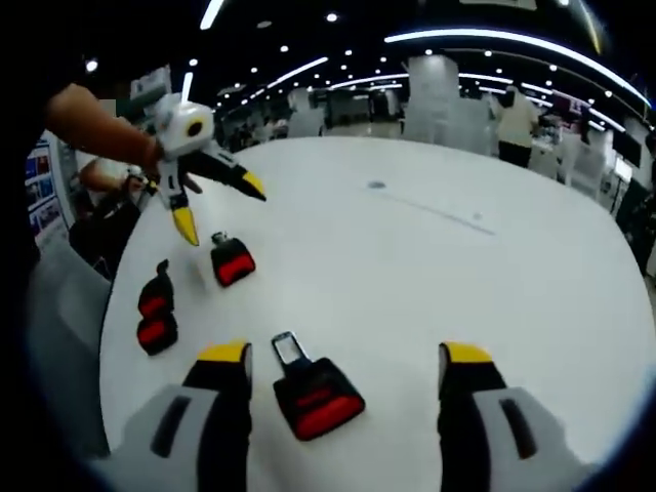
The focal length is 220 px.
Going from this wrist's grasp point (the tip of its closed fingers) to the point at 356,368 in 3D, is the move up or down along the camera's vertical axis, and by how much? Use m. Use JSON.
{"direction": "down", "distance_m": 0.028}

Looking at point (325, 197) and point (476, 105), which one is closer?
point (325, 197)

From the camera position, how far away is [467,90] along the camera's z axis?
353.5 centimetres

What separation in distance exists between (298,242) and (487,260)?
0.25 metres

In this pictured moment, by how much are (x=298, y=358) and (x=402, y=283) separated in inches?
4.88

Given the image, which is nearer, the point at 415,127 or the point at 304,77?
the point at 415,127

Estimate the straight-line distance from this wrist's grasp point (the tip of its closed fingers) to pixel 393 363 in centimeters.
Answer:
5.0

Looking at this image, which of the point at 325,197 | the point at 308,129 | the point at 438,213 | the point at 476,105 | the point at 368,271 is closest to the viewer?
the point at 368,271

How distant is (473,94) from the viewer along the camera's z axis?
11.580 feet

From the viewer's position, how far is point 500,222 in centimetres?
27.6

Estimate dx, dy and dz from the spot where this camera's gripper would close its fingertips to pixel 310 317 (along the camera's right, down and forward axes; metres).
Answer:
(-0.029, 0.000, 0.067)

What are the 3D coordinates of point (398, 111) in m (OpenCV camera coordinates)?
(1.577, -3.576, 4.543)

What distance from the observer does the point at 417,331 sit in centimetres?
16.5

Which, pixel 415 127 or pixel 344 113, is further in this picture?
pixel 344 113

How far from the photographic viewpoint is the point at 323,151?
0.84 m

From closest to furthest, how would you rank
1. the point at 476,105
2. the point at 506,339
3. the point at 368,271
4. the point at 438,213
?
the point at 506,339
the point at 368,271
the point at 438,213
the point at 476,105

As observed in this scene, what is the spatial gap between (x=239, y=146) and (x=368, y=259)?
6.14 metres

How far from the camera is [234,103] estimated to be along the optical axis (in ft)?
14.91

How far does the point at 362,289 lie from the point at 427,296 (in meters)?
0.07

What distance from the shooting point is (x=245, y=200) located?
477 mm

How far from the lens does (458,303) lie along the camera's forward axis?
7.03 inches

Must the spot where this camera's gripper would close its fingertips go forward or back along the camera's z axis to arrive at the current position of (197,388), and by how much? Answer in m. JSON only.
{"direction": "back", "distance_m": 0.070}

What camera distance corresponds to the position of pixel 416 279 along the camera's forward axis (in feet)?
0.70

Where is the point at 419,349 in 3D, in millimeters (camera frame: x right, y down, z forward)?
(66, 79, 151)

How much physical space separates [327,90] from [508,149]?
507.3 cm

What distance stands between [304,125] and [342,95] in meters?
4.74

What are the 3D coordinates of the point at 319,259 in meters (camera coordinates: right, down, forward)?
(-0.021, 0.011, 0.258)
